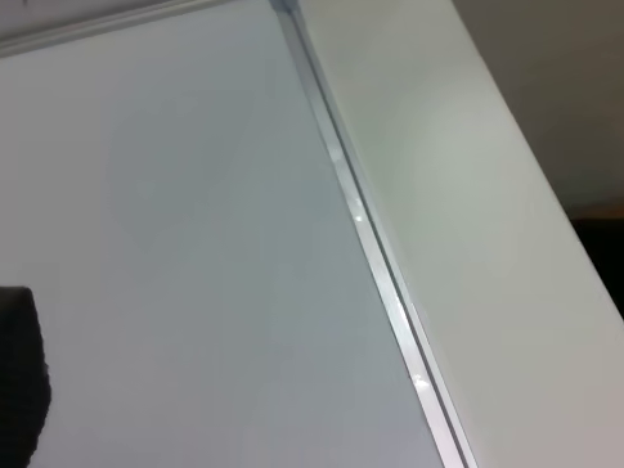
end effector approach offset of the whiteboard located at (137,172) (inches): 16
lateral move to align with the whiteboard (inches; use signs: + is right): -5
